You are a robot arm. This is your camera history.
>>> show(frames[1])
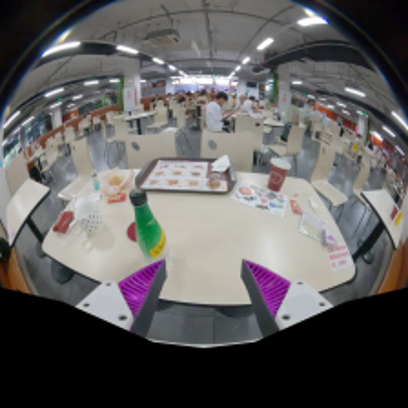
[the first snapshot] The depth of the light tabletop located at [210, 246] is 0.44 metres.
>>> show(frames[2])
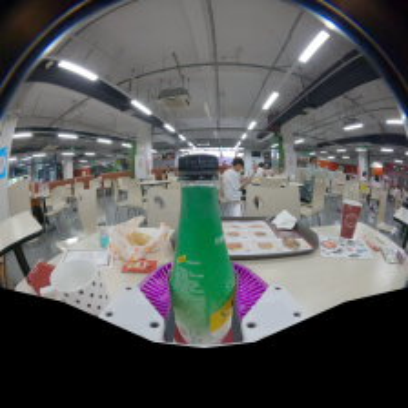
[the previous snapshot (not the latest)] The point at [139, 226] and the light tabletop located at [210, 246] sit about 0.23 metres from each other.
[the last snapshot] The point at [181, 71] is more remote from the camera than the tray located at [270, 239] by 2.42 metres.
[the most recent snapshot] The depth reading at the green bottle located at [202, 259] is 0.09 metres.
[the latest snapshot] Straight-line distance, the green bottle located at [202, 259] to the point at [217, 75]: 4.34 metres.
